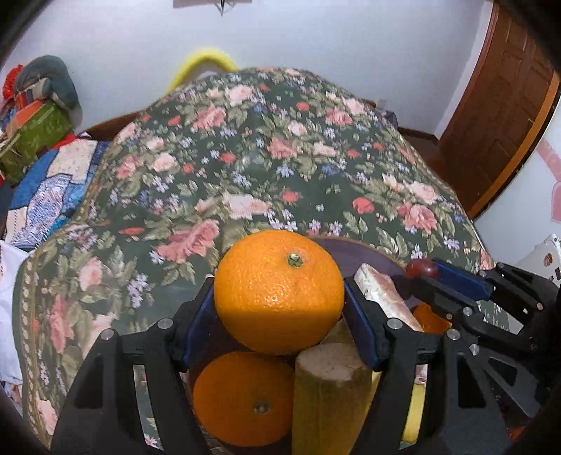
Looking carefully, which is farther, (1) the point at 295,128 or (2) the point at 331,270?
(1) the point at 295,128

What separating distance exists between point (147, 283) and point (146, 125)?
14.41 inches

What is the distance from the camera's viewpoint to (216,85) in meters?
0.362

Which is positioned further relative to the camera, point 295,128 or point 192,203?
point 295,128

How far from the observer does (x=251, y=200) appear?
0.793 ft

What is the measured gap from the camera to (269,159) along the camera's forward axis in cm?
30.8

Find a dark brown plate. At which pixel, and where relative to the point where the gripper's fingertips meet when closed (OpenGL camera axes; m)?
[354, 252], offset (0.060, 0.013, -0.037)

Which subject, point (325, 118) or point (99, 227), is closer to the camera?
point (99, 227)

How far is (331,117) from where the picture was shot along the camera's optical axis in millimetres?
386

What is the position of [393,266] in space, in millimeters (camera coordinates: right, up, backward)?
(94, -34, -162)

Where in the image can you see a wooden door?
[505, 105]

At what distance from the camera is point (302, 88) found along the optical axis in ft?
1.317

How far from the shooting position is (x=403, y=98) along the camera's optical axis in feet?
4.286

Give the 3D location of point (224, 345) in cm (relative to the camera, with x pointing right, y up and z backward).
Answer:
(-3.6, -7.7, -11.9)

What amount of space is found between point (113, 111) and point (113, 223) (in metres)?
1.308

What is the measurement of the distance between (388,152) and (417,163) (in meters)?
0.092

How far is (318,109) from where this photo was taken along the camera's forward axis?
1.275ft

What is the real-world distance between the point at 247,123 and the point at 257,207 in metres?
0.183

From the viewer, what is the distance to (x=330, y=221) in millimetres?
214
